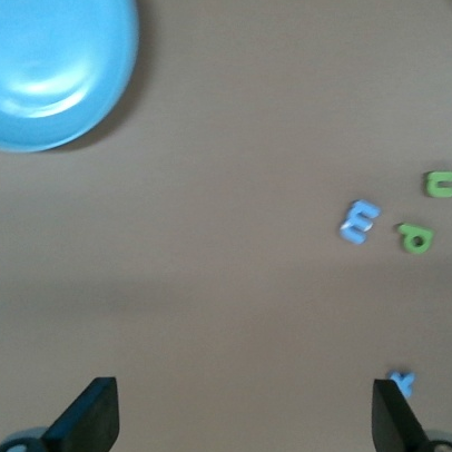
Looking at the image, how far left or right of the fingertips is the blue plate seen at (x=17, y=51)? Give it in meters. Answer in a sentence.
Centering the tool tip on the blue plate seen at (x=17, y=51) calls for a sideways translation of 0.212 m to the left.

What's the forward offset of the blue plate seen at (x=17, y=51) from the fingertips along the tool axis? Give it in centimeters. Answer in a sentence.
The forward offset of the blue plate seen at (x=17, y=51) from the gripper's fingertips along the gripper's axis is 22.7 cm.

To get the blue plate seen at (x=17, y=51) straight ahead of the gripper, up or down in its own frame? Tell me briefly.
Move up.

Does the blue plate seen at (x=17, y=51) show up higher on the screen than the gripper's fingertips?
Yes.

